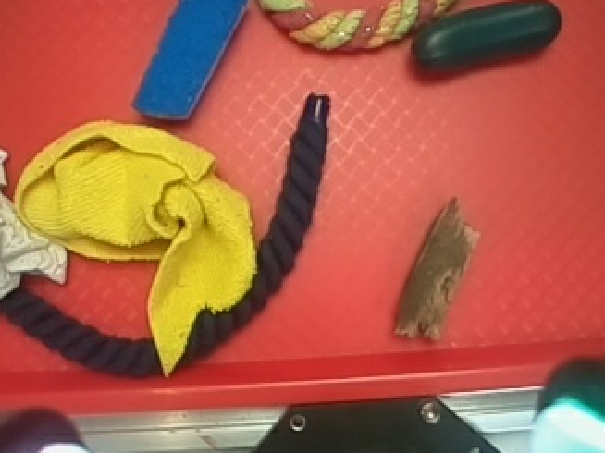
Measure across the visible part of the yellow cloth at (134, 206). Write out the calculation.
True size ≈ 10.6 cm
Edges: (67, 134), (230, 308)
Size in pixels = √((230 − 67)² + (308 − 134)²) = 238 px
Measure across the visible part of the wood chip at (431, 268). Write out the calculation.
True size ≈ 2.2 cm
Edges: (414, 262), (461, 280)
Size in pixels = √((461 − 414)² + (280 − 262)²) = 50 px
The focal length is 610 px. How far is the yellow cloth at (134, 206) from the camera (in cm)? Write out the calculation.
Depth = focal length × true size / size in pixels = 610 × 10.6 / 238 = 27.2 cm
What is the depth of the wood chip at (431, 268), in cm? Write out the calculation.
Depth = focal length × true size / size in pixels = 610 × 2.2 / 50 = 26.8 cm
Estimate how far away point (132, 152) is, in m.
0.27
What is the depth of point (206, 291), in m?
0.27
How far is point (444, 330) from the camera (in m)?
0.29
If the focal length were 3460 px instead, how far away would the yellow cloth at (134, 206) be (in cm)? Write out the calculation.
Depth = focal length × true size / size in pixels = 3460 × 10.6 / 238 = 154.1 cm
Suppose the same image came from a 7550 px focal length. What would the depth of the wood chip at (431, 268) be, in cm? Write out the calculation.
Depth = focal length × true size / size in pixels = 7550 × 2.2 / 50 = 332.2 cm
